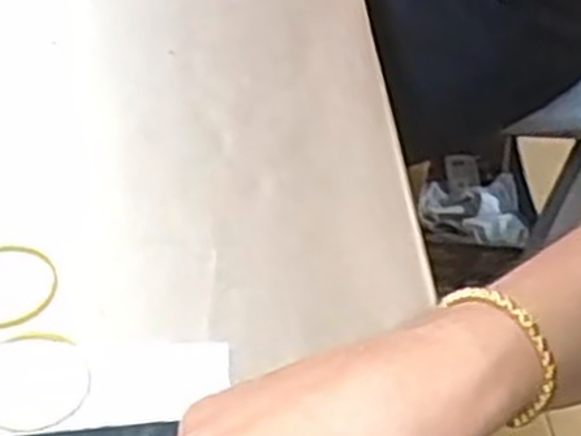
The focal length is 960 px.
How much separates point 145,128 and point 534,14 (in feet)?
1.24

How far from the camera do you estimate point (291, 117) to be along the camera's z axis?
20.13 inches

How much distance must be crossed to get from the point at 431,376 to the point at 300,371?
0.04 m

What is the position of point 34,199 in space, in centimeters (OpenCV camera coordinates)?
(-12.3, -0.9, 45.5)

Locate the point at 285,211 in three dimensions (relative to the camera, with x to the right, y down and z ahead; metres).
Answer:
(-0.002, -0.003, 0.471)

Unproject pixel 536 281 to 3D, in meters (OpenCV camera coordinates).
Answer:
(0.081, 0.021, 0.331)

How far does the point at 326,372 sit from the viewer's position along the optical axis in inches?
12.11

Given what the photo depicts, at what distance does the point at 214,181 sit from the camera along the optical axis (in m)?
0.48

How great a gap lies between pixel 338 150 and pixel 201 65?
0.09m

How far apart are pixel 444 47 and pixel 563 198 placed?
0.30 meters

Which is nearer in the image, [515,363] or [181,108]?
[515,363]

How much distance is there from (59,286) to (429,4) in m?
0.40

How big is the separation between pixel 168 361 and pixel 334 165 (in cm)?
14.2

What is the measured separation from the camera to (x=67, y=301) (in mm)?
423

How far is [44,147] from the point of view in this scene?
47.6cm

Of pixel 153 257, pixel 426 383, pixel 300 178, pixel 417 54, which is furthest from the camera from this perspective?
pixel 417 54

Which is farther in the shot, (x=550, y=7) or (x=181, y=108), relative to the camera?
(x=550, y=7)

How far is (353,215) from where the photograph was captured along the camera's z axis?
18.78 inches

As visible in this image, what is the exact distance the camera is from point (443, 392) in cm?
29.4

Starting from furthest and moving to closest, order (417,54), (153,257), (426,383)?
(417,54)
(153,257)
(426,383)

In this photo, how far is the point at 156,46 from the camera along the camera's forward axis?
20.89 inches

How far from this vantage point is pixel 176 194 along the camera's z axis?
470 mm
